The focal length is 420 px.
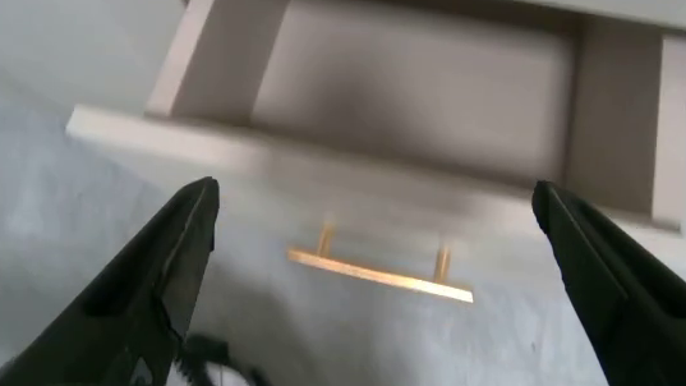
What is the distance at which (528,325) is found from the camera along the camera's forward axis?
69.4cm

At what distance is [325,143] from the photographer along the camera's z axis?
452 mm

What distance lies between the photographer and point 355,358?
2.324 ft

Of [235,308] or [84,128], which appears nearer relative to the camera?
[84,128]

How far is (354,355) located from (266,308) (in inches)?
6.82

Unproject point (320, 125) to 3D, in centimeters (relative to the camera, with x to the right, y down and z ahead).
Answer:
(-2.5, -7.2, 45.6)

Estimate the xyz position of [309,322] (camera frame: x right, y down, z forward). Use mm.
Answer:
(-58, 225, 722)

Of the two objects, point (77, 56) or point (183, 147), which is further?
point (77, 56)

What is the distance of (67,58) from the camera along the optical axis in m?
0.450

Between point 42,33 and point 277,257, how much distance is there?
472mm

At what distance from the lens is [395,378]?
69.4 centimetres

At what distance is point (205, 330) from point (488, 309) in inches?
19.35

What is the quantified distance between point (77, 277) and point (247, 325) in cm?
33.5

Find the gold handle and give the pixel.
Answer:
(381, 274)

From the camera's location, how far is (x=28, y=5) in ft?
1.187

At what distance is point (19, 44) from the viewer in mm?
442

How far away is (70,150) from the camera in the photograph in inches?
33.61
